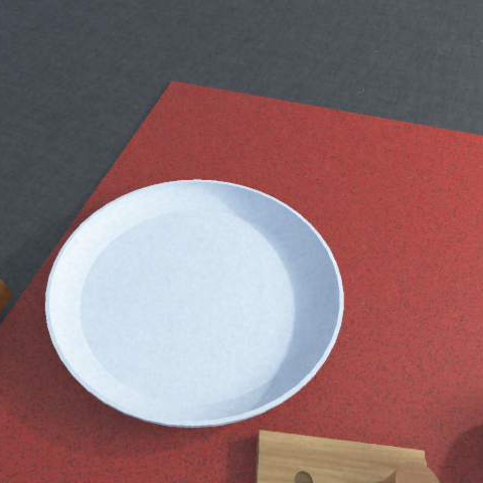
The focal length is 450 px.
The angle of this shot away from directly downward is 41°.
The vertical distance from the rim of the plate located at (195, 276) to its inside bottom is 16 millimeters.
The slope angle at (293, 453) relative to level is 0°.
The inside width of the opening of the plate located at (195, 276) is 178 millimeters.
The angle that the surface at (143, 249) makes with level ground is 0°.
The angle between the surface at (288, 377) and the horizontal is 31°.
